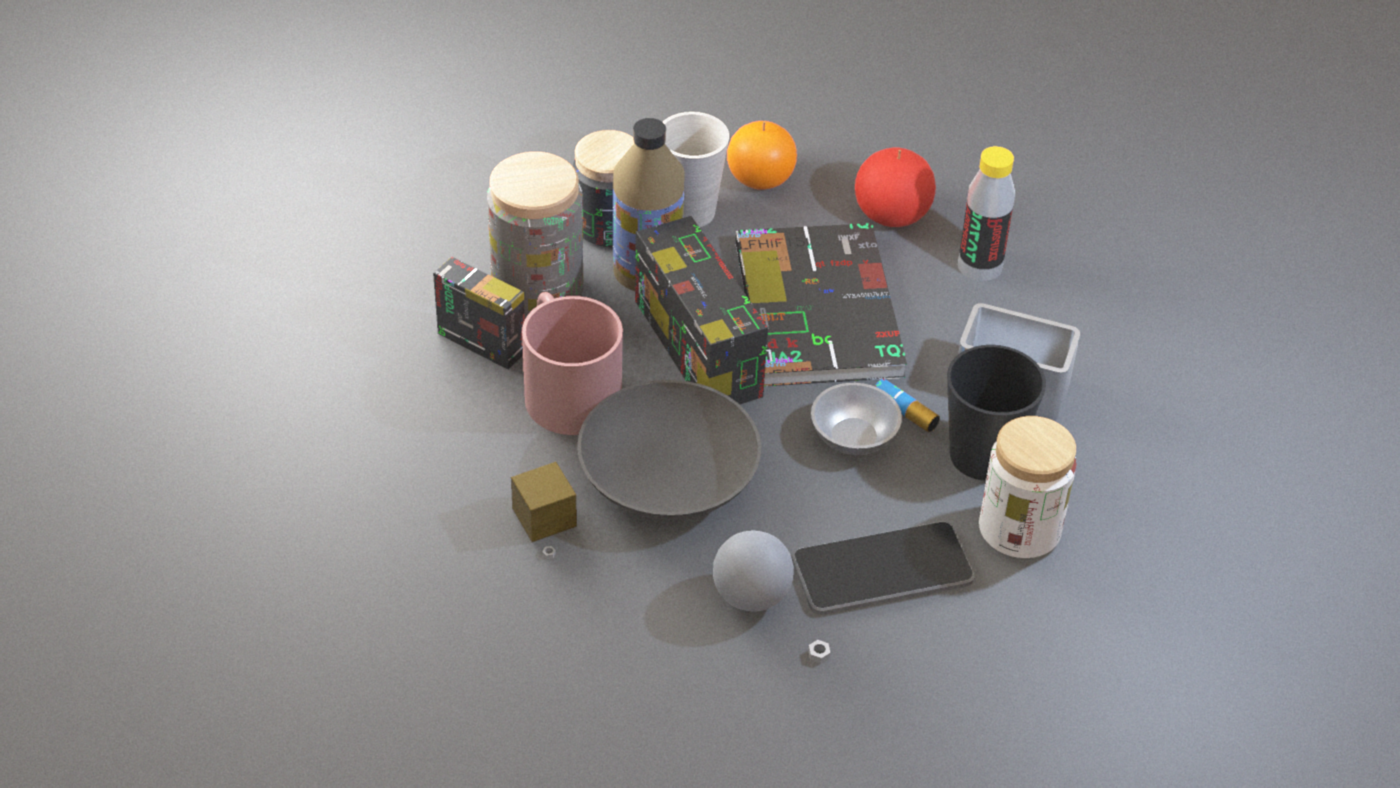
The bottle at [988, 216] has a depth from the camera of 2.11 m.
The spot at [868, 207] appears at a camera distance of 2.18 m.
The image puts the battery at [911, 407] at a depth of 2.02 m.
The scene depth at the cup at [698, 160] is 2.13 m.
From the lens, the spot at [1045, 319] is about 2.04 m away.
Of the spot at [615, 327] and the spot at [640, 78], the camera is closer to the spot at [615, 327].
Going straight from the bottle at [988, 216] to the spot at [463, 463] covers 0.54 m.
